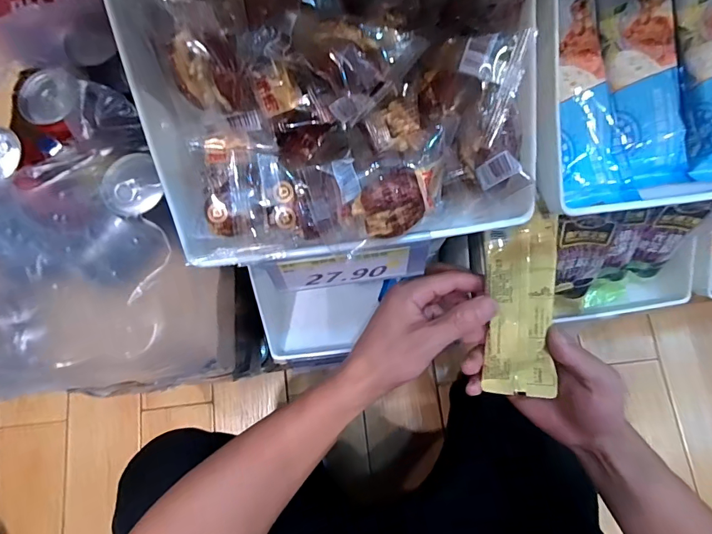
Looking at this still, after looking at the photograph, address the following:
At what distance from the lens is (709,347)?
0.886 m

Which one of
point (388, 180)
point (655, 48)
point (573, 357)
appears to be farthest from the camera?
point (573, 357)

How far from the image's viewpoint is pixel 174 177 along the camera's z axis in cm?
24.7

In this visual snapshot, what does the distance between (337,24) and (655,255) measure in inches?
15.11

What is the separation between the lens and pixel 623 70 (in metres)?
0.275

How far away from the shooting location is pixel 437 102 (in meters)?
0.250

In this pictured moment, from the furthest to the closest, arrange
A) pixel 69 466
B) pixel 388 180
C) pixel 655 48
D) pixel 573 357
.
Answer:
pixel 69 466, pixel 573 357, pixel 655 48, pixel 388 180

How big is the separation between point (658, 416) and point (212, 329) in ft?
2.992

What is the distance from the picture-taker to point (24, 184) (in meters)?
0.343

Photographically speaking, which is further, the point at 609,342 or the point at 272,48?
the point at 609,342

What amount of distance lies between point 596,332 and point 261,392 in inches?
27.64

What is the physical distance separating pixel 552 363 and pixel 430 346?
0.100 m

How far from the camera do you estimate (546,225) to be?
1.085 feet

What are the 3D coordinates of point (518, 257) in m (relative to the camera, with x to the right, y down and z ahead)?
(0.129, -0.007, 0.340)

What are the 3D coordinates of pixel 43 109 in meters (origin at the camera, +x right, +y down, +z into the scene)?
(-0.264, -0.133, 0.363)

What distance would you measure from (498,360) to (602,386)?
80 millimetres

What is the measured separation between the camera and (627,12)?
27.7cm

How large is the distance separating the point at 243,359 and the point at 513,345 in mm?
326

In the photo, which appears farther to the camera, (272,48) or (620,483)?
(620,483)

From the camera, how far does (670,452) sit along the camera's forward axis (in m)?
0.848

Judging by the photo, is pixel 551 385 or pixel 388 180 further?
pixel 551 385

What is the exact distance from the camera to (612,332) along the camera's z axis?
89.4 centimetres

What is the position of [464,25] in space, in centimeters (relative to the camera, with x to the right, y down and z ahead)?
(6.4, -14.1, 25.1)
